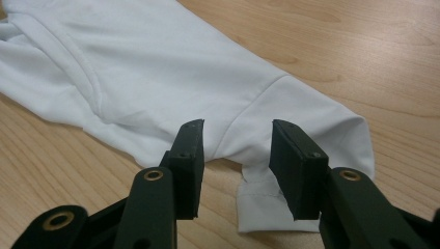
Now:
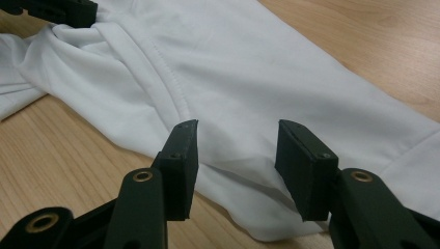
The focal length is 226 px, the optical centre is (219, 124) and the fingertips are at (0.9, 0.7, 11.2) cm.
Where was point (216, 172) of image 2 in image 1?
[123, 128]
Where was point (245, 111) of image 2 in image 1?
[150, 83]
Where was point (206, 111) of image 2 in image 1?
[114, 82]
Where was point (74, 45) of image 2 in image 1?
[1, 39]
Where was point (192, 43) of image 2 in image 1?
[99, 26]
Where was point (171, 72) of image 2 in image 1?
[83, 53]
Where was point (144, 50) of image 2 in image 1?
[59, 37]
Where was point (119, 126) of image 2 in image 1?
[46, 103]
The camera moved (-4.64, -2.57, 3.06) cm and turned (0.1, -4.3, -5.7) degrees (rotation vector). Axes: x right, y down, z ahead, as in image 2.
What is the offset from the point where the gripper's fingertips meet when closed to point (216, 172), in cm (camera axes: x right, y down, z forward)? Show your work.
In image 1: (123, 128)
Lens distortion: small
With the camera's turn undone = (123, 128) rotated by (-0.1, 4.3, 5.7) degrees = (142, 120)
Shift in x = 142 - 216 = -74 px
Pixels from centre = 142 - 219 = -77 px
Depth = (focal length * move right - pixels from centre * move ahead) / shift = (226 * (-4.64) - (-77) * 3.06) / (-74) = (-1048.64 - (-235.62)) / (-74) = -813.02 / (-74) = 11.0 cm
Right of the camera = (x - centre x) * depth / focal length = (216 - 219) * 11.0 / 226 = -0.1 cm
Down from the camera = (y - centre y) * depth / focal length = (172 - 124) * 11.0 / 226 = 2.3 cm
Offset = (right, down, depth) - fingertips = (-0.1, 2.3, 11.0) - (0.9, 0.7, 11.2) = (-1.0, 1.6, -0.2) cm
If I closed now, would that point be between the fingertips? maybe
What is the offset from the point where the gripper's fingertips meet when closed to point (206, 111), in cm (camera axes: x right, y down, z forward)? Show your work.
In image 1: (114, 82)
Lens distortion: small
With the camera's turn undone = (114, 82) rotated by (-0.1, 4.3, 5.7) degrees = (138, 75)
Shift in x = 138 - 206 = -68 px
Pixels from centre = 138 - 219 = -81 px
Depth = (focal length * move right - pixels from centre * move ahead) / shift = (226 * (-4.64) - (-81) * 3.06) / (-68) = (-1048.64 - (-247.86)) / (-68) = -800.78 / (-68) = 11.8 cm
Right of the camera = (x - centre x) * depth / focal length = (206 - 219) * 11.8 / 226 = -0.7 cm
Down from the camera = (y - centre y) * depth / focal length = (111 - 124) * 11.8 / 226 = -0.7 cm
Offset = (right, down, depth) - fingertips = (-0.7, -0.7, 11.8) - (0.9, 0.7, 11.2) = (-1.6, -1.4, 0.6) cm
If I closed now, would that point be between the fingertips? maybe
